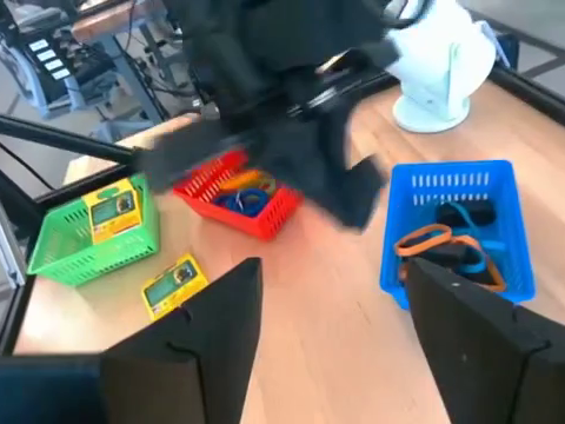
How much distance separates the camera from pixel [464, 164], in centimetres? 37.1 cm
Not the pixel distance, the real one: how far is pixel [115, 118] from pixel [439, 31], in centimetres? 254.0 cm
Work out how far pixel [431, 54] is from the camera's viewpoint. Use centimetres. 42.1 cm
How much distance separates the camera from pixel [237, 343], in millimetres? 78 mm
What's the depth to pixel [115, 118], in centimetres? 256.8 cm
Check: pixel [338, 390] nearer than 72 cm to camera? yes
